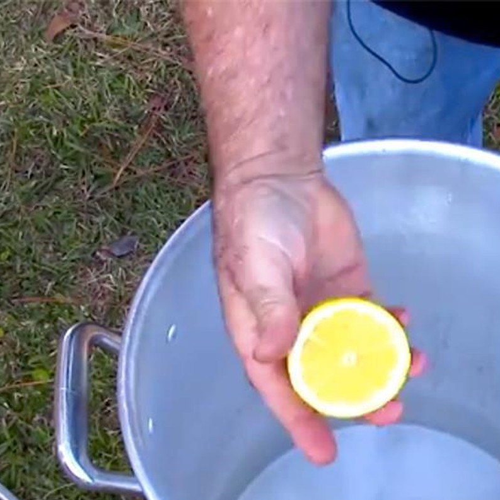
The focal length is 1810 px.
depth of the spot at x=9, y=99 relative to the spot at x=452, y=487, how much more
(Unit: m) Tell me briefly.
Answer: 0.26 m farther.
I wonder if the halved lemon is further away from the camera than the spot at x=498, y=343. Reply YES or NO.
Answer: NO
Estimate the real-world distance between the halved lemon seen at x=348, y=358 and the spot at x=9, y=99. (Unit: m) Tell me briefly.
Answer: The distance is about 0.65 m.
Range to the spot at x=275, y=168, in m? Tell me briefly.
Answer: It's about 1.00 m away.
What distance separates the spot at x=452, y=487 from the spot at x=498, y=343, in m? Tell me briefly.
Answer: Straight line: 0.13 m.
